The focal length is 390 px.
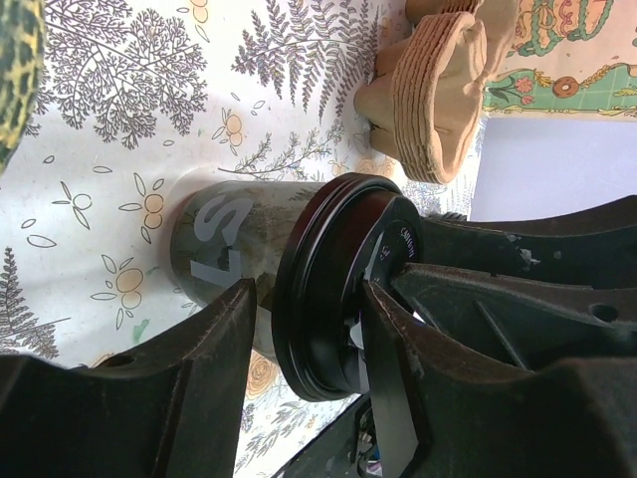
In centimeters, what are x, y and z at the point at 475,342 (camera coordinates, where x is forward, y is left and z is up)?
(17.5, -7.4, -4.5)

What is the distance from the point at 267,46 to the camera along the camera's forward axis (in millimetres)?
213

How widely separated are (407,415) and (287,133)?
0.196 m

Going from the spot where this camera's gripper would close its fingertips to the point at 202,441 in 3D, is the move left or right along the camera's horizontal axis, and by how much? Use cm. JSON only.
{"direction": "left", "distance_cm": 2.1}

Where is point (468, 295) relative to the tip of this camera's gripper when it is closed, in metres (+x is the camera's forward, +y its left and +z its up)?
(0.011, -0.066, -0.004)

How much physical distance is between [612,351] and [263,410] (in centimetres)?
21.8

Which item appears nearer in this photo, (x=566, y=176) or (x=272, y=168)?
(x=272, y=168)

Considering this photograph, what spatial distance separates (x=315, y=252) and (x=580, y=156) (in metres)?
0.618

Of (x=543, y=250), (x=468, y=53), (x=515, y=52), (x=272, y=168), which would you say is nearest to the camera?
(x=543, y=250)

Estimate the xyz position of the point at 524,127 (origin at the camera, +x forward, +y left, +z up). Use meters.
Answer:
(0.617, -0.340, 0.183)

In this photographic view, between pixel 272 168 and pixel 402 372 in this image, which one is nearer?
pixel 402 372

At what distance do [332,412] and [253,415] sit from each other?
0.422ft

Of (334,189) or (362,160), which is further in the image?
(362,160)

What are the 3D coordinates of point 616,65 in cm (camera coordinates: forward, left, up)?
(33.7, -26.7, 15.5)

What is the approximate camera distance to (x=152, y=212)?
0.180 m

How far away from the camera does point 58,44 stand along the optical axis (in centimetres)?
13.6

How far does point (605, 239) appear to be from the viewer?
0.179 meters

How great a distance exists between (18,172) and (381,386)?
140mm

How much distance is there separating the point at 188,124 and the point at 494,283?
0.154m

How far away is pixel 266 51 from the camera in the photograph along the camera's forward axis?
0.702 ft

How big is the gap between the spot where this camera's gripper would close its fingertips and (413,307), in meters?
0.052

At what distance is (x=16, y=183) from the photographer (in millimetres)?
135

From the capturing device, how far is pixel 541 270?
0.634 ft

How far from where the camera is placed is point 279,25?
21.8cm

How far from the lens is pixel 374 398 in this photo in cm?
11.6

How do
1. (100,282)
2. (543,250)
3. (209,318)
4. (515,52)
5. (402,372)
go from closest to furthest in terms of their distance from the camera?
(402,372), (209,318), (100,282), (543,250), (515,52)

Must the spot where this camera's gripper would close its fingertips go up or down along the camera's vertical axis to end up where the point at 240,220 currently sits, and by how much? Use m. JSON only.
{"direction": "up", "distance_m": 0.028}
